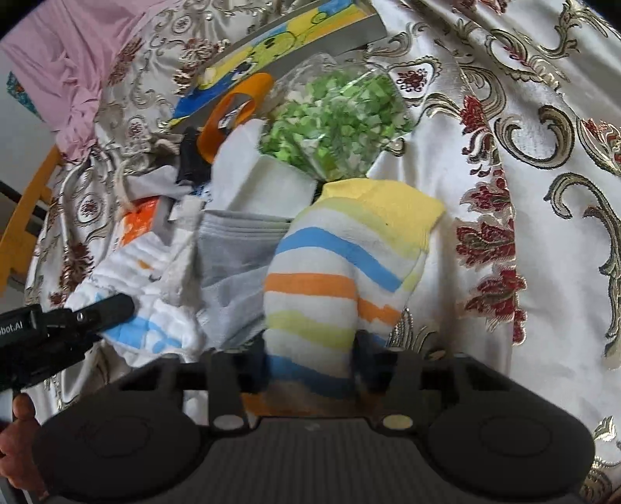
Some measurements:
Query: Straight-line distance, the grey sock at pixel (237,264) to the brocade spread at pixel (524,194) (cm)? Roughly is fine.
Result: 18
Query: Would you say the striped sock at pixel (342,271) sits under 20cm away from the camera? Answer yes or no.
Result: yes
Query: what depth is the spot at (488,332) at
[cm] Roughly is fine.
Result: 11
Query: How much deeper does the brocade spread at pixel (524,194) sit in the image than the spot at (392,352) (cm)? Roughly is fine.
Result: 5
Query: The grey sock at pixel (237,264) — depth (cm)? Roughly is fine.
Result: 17
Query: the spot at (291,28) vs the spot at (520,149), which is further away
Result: spot at (291,28)
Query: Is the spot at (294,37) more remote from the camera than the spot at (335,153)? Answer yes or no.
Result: yes
